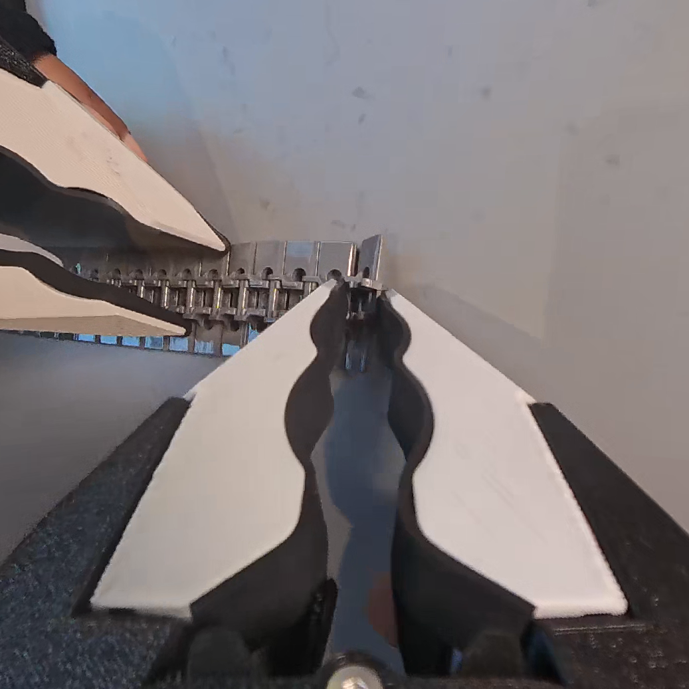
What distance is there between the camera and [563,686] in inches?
2.03

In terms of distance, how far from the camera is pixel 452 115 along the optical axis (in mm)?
149

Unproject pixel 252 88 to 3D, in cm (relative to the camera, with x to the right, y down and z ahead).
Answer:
(-3.1, -8.7, 18.4)

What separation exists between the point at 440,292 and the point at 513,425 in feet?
0.21

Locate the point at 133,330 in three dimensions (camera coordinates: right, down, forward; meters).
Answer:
(-0.068, -0.005, 0.176)

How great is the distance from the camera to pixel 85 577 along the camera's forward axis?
2.63 inches

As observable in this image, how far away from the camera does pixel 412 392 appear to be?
100 millimetres

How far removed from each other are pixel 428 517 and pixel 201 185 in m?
0.16

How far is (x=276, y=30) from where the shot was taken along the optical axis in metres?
0.18

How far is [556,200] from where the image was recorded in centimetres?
13.5

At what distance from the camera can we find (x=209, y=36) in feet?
0.64

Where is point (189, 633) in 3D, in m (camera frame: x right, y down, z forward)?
(-0.018, 0.033, 0.062)

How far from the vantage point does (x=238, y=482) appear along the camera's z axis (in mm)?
80

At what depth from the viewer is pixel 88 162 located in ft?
0.51
